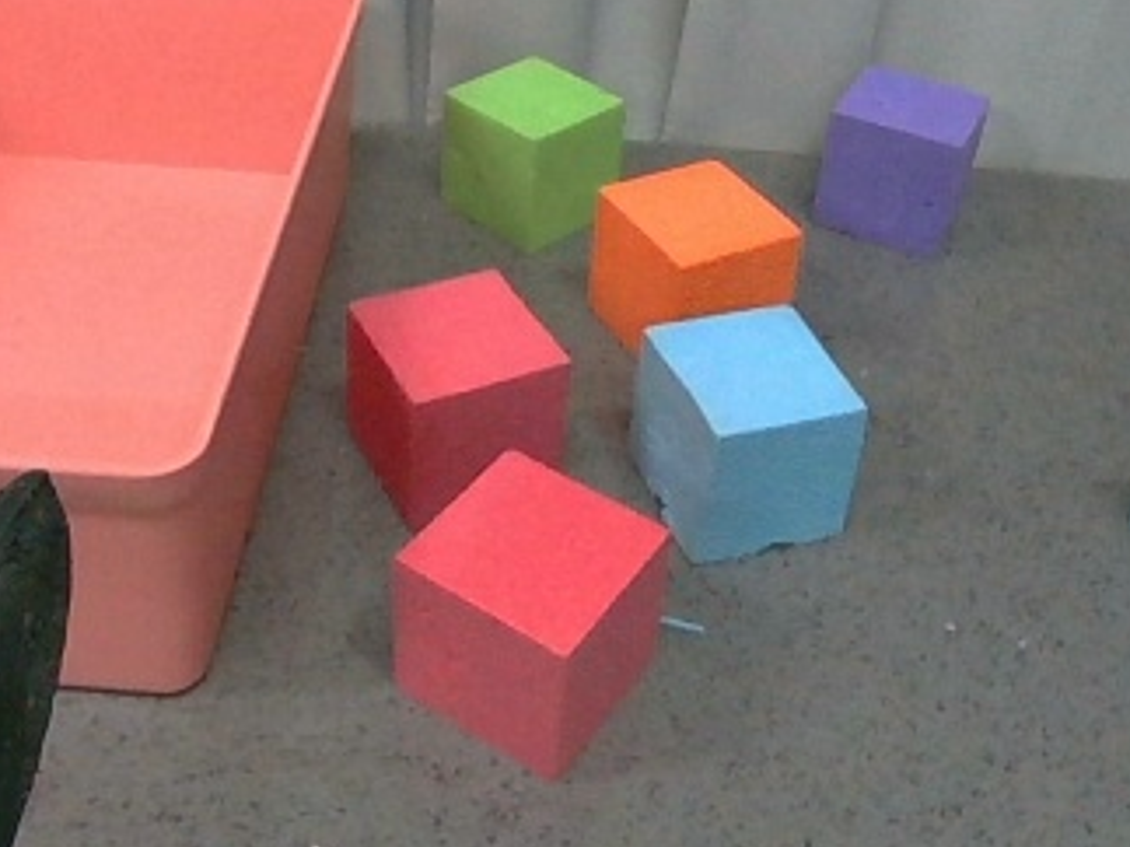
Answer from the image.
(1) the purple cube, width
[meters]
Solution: 0.066 m
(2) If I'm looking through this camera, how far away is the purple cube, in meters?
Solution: 0.630 m
